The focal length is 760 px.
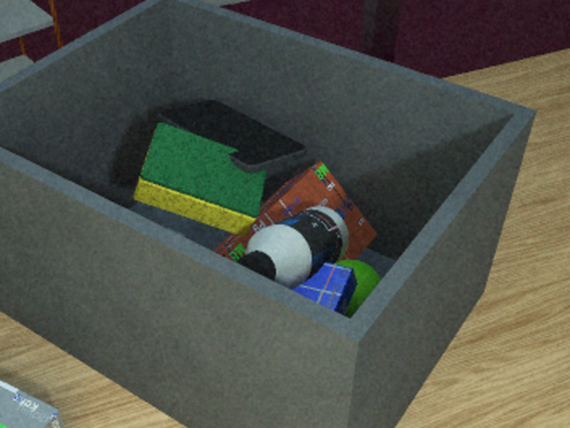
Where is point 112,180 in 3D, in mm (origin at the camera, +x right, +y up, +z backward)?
(-188, 37, -822)

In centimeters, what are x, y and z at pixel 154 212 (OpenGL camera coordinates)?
(-15.0, 0.2, -86.4)

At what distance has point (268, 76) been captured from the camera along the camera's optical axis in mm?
769

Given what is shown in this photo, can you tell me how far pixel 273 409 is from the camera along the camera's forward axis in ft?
1.803

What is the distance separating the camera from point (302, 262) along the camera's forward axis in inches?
23.69

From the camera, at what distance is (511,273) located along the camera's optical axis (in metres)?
0.804

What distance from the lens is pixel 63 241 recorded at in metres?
0.589

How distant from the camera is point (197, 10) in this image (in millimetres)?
774

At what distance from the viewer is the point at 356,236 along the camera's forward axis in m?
0.756

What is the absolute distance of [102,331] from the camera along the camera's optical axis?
0.641m

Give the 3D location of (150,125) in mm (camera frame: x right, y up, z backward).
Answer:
(-149, 98, -845)

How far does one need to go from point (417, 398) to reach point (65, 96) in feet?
1.410

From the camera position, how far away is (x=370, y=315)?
0.464 meters
